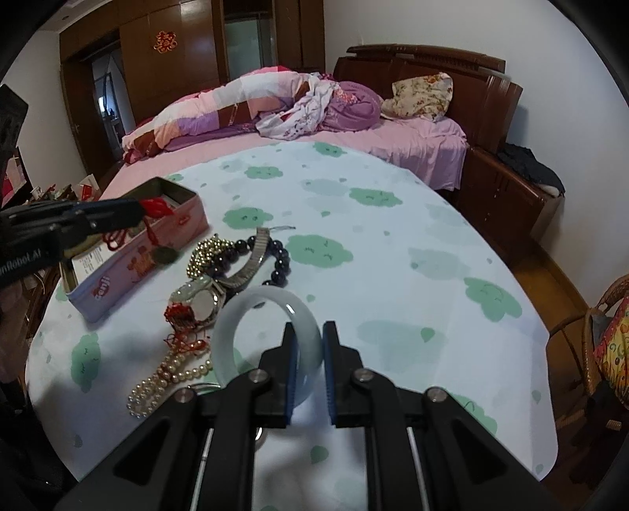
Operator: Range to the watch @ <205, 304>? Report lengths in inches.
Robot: Estimated at 7.7 in.
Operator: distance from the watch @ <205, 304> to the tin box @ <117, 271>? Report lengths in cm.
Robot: Just about 11.4 cm.
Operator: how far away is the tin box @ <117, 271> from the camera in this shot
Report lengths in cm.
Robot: Around 19.6 cm.
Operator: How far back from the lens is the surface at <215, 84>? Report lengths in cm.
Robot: Somewhere near 223.7 cm.
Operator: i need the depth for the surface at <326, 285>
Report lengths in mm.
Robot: Roughly 211 mm.
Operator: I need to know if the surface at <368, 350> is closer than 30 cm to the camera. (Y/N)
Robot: Y
